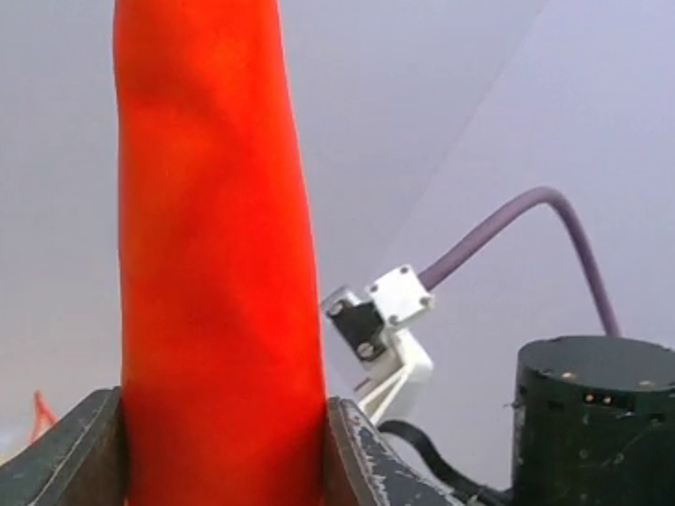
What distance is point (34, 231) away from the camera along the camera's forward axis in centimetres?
52.7

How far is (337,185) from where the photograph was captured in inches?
29.05

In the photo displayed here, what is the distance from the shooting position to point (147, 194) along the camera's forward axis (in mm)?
118

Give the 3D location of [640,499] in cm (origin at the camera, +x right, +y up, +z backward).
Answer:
(9.2, -7.6, -24.9)

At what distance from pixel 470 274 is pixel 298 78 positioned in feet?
0.996

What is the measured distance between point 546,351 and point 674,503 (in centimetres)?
5.9

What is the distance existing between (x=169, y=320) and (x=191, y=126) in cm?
2.9

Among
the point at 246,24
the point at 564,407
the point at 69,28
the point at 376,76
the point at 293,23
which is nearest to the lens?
the point at 246,24

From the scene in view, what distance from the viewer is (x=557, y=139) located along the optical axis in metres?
0.768

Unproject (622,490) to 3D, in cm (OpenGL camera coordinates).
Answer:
(8.6, -7.3, -24.9)

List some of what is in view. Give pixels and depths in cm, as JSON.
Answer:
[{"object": "carrot", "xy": [217, 298], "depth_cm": 11.9}]

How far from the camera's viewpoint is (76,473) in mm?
100

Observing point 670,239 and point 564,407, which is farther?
point 670,239

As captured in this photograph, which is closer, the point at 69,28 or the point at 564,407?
the point at 564,407

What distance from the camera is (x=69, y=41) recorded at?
0.458 meters

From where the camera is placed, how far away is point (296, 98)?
0.626 metres

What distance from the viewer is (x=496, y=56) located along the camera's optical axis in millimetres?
778

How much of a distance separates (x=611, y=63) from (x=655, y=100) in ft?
0.177
